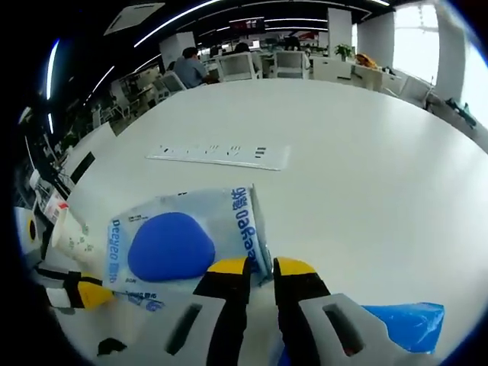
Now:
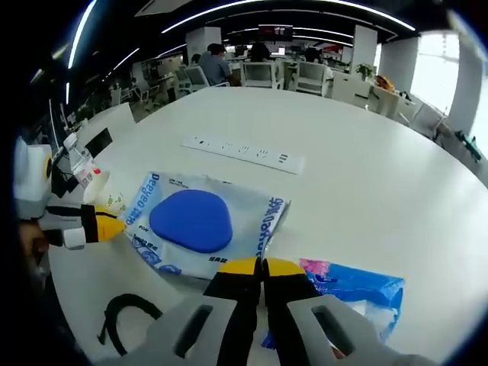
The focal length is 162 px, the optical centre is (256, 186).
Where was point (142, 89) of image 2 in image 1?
[122, 106]
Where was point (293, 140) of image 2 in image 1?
[272, 129]
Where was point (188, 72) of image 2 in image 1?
[164, 81]
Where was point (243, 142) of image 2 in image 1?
[212, 141]
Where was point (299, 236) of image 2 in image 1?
hidden
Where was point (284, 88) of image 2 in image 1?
[264, 77]
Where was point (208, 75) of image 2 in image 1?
[184, 79]
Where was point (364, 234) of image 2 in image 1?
[381, 239]
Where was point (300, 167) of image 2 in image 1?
[283, 159]
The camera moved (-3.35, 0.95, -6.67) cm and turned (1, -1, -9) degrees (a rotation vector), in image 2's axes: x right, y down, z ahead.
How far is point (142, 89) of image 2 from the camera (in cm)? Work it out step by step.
In image 1: (122, 106)
Lens distortion: too large to triangulate
Estimated depth ≈ 288.7 cm
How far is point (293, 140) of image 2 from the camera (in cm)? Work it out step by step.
In image 1: (272, 129)
Lens distortion: small
Corrected for the turn = (272, 129) rotated by (-1, 1, 9) degrees = (283, 135)
Shift in x = 283 - 293 = -10 px
Pixels from centre = 283 - 256 = 27 px
Depth = (focal length * move right - pixels from centre * move ahead) / shift = (162 * (-3.35) - 27 * (-6.67)) / (-10) = (-542.7 - (-180.09)) / (-10) = -362.61 / (-10) = 36.3 cm
